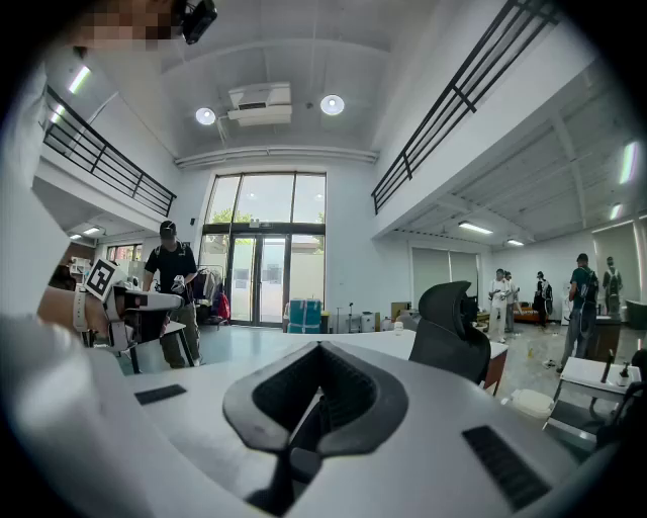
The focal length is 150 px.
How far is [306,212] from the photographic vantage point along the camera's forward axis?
12.658ft

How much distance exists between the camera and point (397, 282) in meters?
3.633

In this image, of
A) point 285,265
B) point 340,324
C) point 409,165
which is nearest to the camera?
point 409,165

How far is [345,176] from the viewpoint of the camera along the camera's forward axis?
3915 mm

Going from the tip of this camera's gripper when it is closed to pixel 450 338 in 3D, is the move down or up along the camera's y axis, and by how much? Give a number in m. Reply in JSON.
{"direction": "down", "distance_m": 0.201}

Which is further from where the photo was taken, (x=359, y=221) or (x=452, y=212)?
(x=359, y=221)

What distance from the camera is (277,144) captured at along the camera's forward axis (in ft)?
11.332

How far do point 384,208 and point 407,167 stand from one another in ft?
3.066

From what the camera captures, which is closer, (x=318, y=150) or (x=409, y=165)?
(x=409, y=165)

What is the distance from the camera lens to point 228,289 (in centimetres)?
345.3

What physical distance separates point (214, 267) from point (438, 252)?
6064mm

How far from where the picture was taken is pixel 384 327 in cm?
301.0

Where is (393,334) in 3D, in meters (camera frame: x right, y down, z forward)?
(0.578, 0.577, 1.137)

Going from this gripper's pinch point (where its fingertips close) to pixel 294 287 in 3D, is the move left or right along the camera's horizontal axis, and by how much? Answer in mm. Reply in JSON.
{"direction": "left", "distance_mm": 694}

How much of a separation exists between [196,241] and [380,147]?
17.869ft

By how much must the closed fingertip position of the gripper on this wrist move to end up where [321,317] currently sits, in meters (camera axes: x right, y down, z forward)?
(-0.031, 1.059, 3.025)

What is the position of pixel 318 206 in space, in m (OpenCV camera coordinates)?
(-0.129, -1.533, 3.907)

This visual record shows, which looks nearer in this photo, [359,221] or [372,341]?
[372,341]

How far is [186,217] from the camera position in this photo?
323.2 centimetres

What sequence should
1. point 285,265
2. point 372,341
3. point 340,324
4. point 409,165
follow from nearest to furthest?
point 372,341 → point 409,165 → point 340,324 → point 285,265

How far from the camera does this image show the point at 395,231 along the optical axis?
3.796 metres

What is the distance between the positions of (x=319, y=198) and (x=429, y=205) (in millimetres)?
2663

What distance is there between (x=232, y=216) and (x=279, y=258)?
5.859 ft

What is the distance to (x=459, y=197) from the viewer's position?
1.915 meters

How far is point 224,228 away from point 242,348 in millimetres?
3016

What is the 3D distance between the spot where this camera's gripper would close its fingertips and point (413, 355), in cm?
76.6

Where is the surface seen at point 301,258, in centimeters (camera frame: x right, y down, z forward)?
(-54.3, -14.9, 372.9)
